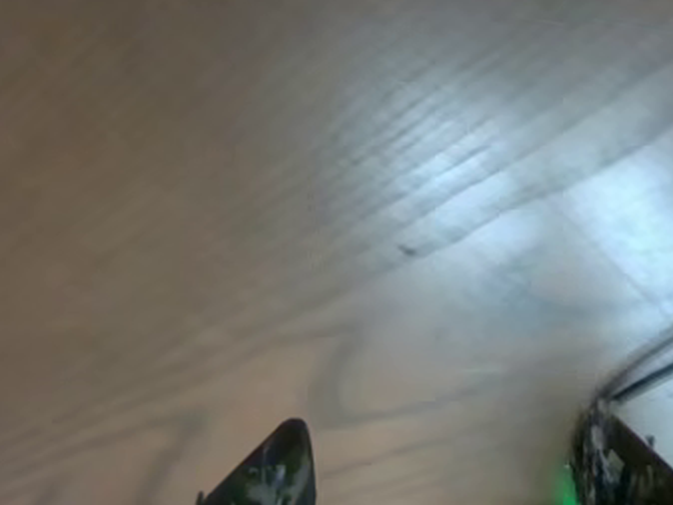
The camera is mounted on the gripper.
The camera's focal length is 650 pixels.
Compare the depth of the surface at x=654, y=236 and the surface at x=260, y=406. Which is farther?
The surface at x=260, y=406

Give me the depth of the surface at x=660, y=58.
157 mm

Which object lies further away from the lens, the surface at x=296, y=268 or the surface at x=12, y=458?
The surface at x=12, y=458

For this image, determine the depth of the surface at x=290, y=272.
227 mm

